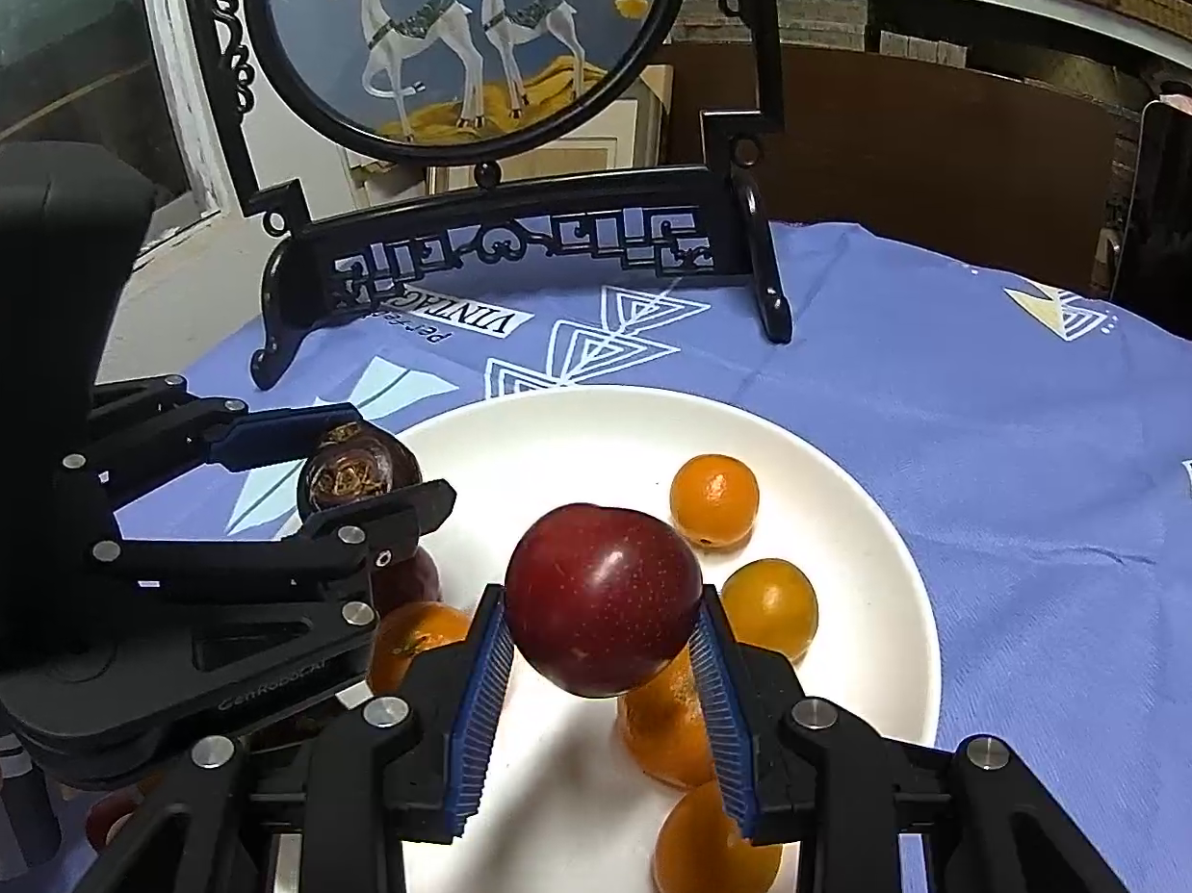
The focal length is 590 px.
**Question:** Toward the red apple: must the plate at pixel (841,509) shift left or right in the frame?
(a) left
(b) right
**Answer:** (a) left

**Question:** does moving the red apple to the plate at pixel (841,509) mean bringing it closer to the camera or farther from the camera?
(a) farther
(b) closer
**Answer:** (a) farther

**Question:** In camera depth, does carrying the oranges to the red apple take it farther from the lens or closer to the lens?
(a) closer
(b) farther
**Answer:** (a) closer

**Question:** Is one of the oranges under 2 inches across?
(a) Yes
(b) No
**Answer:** (a) Yes

